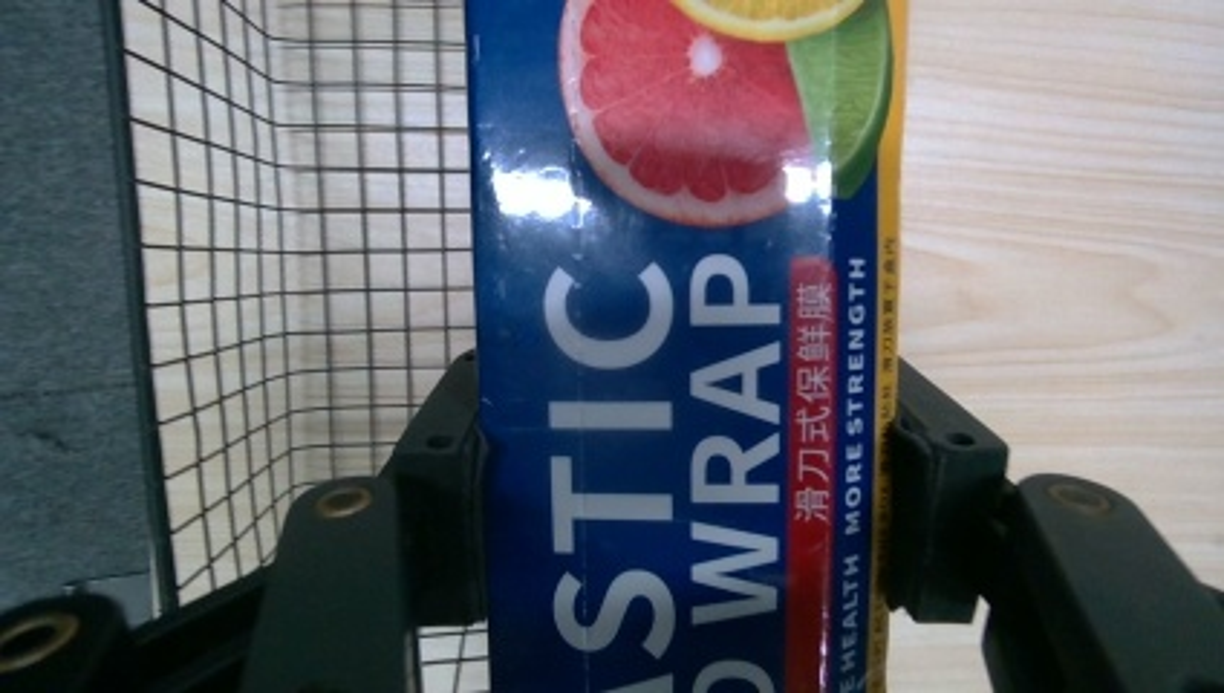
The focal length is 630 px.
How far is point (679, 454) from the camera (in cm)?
6.8
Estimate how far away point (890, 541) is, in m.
0.074
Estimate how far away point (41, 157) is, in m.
0.817
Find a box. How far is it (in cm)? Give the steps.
Location: (685, 125)
Edges: (477, 346), (893, 346)
Apparent size = 893 - 477 = 416 px
True size ≈ 4.6 cm
Depth = focal length × true size / apparent size = 630 × 4.6 / 416 = 7.0 cm
